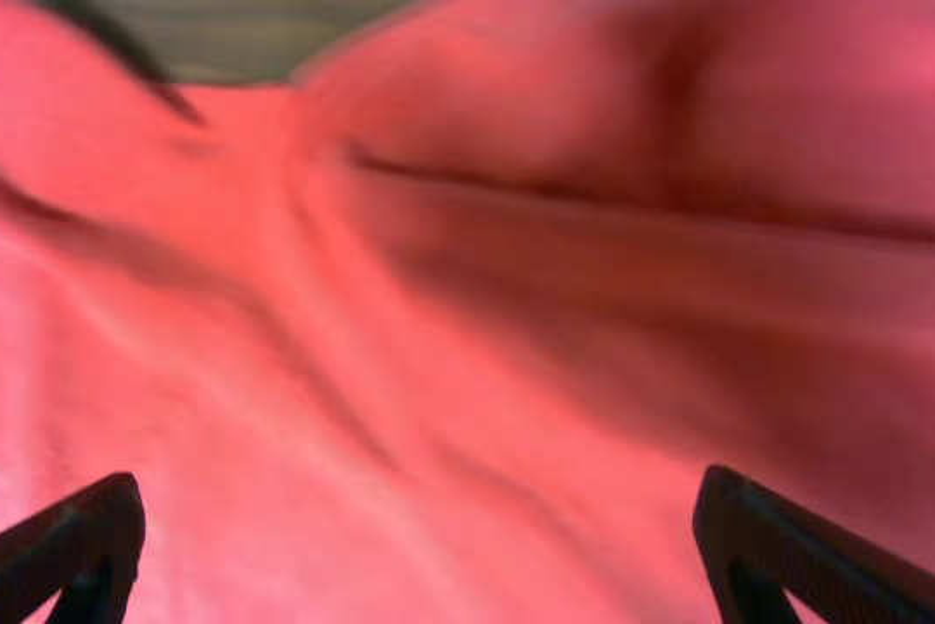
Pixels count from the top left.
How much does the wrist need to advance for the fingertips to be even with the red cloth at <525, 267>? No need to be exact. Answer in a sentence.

Depth-wise, along the approach, the red cloth at <525, 267> lies in front of the fingers by 12 cm.

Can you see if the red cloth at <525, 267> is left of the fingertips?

nope

